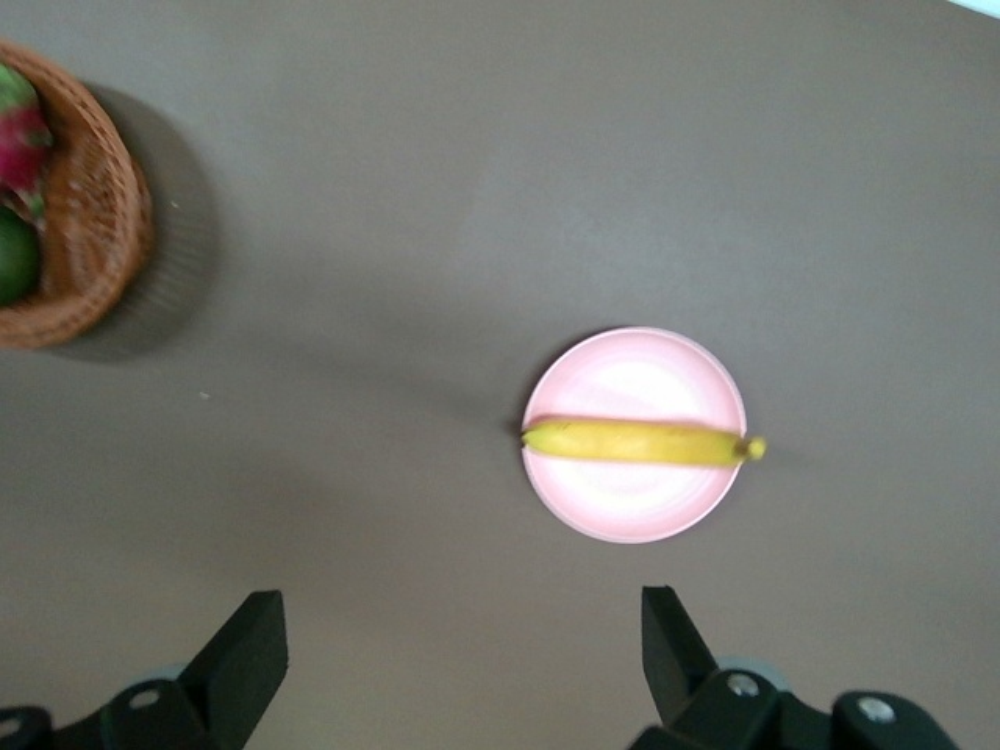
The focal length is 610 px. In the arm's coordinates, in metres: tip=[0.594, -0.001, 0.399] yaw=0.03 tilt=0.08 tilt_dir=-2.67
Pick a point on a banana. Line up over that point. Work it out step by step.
Banana: at (633, 444)
Going straight down, the gripper lands at: (518, 376)
Gap right in the image ≈ 0.102 m
Gap up in the image ≈ -0.056 m
Image right, in the arm's axes = (cos(yaw), sin(yaw)) = (cos(0.03), sin(0.03)) = (1.000, 0.030)
Image up, in the arm's axes = (-sin(yaw), cos(yaw)) = (-0.030, 1.000)
Move = gap right * image right + gap up * image up = 0.102 * (1.000, 0.030) + (-0.056) * (-0.030, 1.000) = (0.104, -0.053) m
Target = tip + move = (0.594, -0.001) + (0.104, -0.053) = (0.698, -0.054) m
Length of the move = sqrt(0.104^2 + (-0.053)^2) = 0.117 m
Lined up before the move (within 0.02 m)? 0.117 >= 0.02, so no
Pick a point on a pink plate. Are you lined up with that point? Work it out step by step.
Pink plate: at (633, 508)
Going straight down, the gripper lands at: (518, 376)
Gap right in the image ≈ 0.108 m
Gap up in the image ≈ -0.126 m
Image right, in the arm's axes = (cos(yaw), sin(yaw)) = (cos(0.03), sin(0.03)) = (1.000, 0.030)
Image up, in the arm's axes = (-sin(yaw), cos(yaw)) = (-0.030, 1.000)
Move = gap right * image right + gap up * image up = 0.108 * (1.000, 0.030) + (-0.126) * (-0.030, 1.000) = (0.112, -0.123) m
Target = tip + move = (0.594, -0.001) + (0.112, -0.123) = (0.706, -0.124) m
Length of the move = sqrt(0.112^2 + (-0.123)^2) = 0.166 m
Lined up (within 0.02 m)? 0.166 >= 0.02, so no
